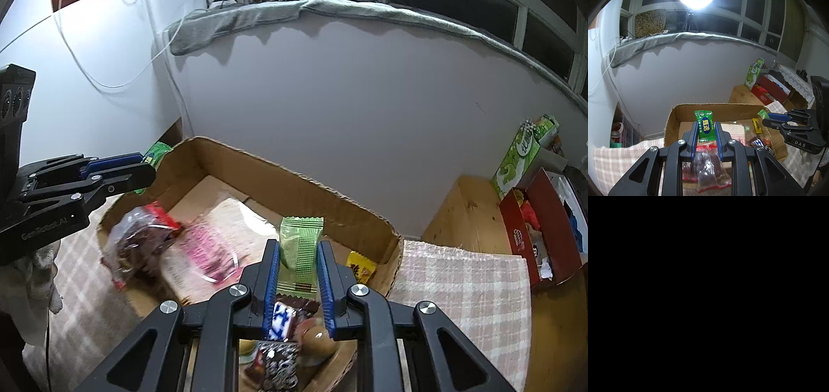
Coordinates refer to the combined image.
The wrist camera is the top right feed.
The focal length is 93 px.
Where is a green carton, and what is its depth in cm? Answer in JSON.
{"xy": [754, 74], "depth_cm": 74.9}
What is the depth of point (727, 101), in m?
0.955
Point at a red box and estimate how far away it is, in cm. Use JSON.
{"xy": [771, 89], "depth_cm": 66.4}
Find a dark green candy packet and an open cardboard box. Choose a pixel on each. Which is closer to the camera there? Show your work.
Dark green candy packet: pixel (705, 125), depth ~ 12.2 cm
Open cardboard box: pixel (723, 109), depth ~ 22.7 cm
Depths: 12.2 < 22.7
Closer: dark green candy packet
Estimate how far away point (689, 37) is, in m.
0.408
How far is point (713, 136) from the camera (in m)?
0.118
